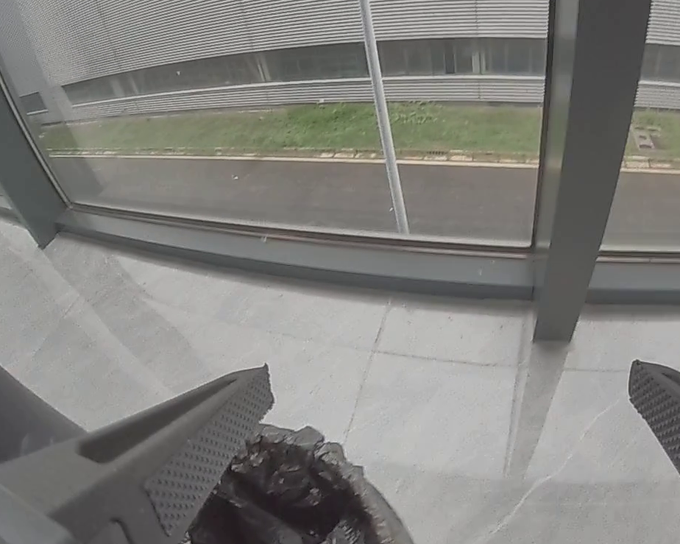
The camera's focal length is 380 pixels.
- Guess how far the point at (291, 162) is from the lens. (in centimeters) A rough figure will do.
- around 68 centimeters
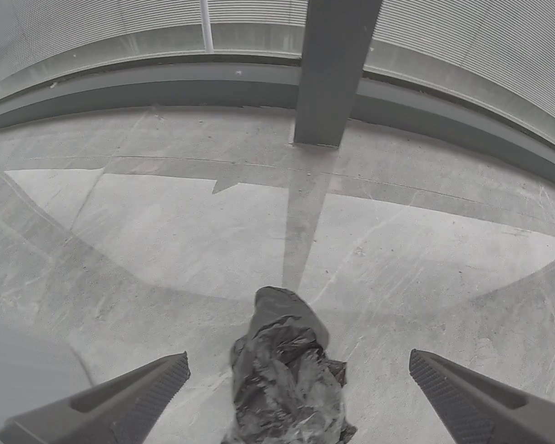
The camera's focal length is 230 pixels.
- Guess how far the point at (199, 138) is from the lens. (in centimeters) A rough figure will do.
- around 32 centimeters
